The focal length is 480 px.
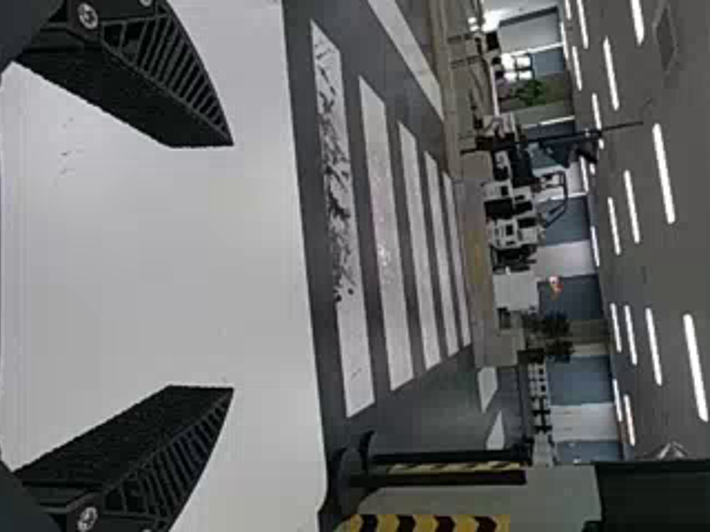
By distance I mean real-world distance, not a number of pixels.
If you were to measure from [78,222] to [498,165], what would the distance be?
30.267 feet

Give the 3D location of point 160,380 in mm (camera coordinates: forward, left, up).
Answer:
(469, 180, -107)

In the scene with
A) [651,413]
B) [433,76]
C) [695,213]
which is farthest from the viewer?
[651,413]

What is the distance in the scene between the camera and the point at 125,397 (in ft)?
1.416

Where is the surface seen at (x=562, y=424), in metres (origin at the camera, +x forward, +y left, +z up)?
(13.852, -6.199, -4.752)

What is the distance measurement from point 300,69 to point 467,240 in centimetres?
482.1

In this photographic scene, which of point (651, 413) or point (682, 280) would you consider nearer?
point (682, 280)

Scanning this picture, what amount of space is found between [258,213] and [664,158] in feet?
20.903

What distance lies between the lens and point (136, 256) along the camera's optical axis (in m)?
0.461

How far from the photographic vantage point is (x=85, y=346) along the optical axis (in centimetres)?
40.4

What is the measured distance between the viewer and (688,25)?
423.0 centimetres

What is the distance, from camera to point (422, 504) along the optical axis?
2475mm

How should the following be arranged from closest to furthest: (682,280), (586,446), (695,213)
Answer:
(695,213)
(682,280)
(586,446)

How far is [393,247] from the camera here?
3.698 m

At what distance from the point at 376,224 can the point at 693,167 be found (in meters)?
3.646

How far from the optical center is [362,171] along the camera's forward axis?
10.749 ft

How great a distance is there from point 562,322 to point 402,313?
11.992 metres

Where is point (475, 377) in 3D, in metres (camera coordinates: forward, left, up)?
(6.322, -1.620, -1.498)

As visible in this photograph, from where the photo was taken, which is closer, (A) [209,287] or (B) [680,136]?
(A) [209,287]

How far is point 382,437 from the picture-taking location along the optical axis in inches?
118.31

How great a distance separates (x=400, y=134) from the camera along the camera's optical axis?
4.313m

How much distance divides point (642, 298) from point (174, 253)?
9.206 m

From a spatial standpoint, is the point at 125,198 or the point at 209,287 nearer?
the point at 125,198
